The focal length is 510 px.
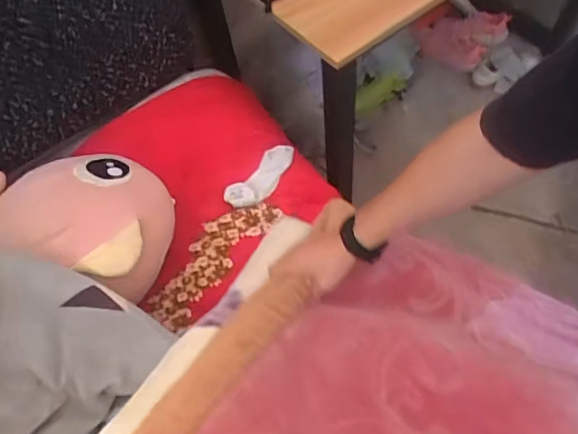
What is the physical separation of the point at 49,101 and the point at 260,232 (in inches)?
17.26

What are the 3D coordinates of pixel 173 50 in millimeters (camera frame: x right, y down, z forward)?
(-237, -343, 1057)

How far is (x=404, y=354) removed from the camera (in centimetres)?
66.1

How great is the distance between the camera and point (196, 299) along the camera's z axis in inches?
34.87

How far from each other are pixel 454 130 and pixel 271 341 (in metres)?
0.328

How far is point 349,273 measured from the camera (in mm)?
719

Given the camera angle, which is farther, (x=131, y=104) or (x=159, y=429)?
(x=131, y=104)

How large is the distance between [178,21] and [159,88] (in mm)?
140

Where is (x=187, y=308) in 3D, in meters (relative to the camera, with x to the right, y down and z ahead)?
(-0.174, 0.156, 0.877)

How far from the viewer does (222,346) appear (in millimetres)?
599

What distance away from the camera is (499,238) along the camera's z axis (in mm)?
1529

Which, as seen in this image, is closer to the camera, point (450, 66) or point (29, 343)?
point (29, 343)

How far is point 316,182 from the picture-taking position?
1013 millimetres

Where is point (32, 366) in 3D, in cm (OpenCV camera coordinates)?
(-32.1, 18.8, 64.3)

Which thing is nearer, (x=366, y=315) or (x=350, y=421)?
(x=350, y=421)

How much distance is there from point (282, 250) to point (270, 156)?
0.276 meters

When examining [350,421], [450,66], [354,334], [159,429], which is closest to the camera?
[159,429]

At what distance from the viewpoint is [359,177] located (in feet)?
5.849

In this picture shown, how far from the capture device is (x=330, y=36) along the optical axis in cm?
96.8

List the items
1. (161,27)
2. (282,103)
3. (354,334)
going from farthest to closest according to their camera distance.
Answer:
(282,103), (161,27), (354,334)

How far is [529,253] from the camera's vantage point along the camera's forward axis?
1.530 metres

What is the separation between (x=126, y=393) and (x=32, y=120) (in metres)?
0.520

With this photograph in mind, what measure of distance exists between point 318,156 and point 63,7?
42.07 inches
